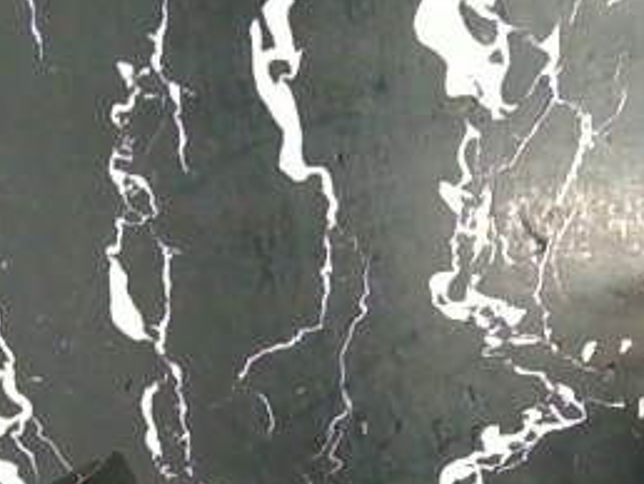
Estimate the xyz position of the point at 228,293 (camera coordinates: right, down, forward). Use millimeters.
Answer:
(-28, 16, 307)

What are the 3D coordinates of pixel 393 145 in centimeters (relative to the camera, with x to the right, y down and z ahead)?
(2.1, -2.7, 28.8)

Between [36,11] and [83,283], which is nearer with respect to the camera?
[36,11]

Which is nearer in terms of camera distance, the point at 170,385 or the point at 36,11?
the point at 36,11

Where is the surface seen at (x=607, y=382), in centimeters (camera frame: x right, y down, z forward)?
(9.3, 4.5, 30.8)

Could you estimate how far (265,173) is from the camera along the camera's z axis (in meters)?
0.293

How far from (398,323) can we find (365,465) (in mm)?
53

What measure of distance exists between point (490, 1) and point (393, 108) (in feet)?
0.130

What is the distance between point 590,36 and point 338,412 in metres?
0.140

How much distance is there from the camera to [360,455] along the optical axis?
0.322m

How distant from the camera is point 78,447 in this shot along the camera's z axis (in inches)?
12.91

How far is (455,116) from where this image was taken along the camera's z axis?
284mm

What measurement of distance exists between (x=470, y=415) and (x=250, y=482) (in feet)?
0.255

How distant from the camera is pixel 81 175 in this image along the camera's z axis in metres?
0.298

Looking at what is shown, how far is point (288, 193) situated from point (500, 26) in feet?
0.253

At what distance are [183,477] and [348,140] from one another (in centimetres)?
12.8

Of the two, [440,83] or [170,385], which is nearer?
[440,83]

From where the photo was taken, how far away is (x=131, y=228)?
302 mm

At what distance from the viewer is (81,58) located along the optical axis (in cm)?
28.7

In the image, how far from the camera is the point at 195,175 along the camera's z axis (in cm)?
29.5

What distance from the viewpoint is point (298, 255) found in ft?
0.988
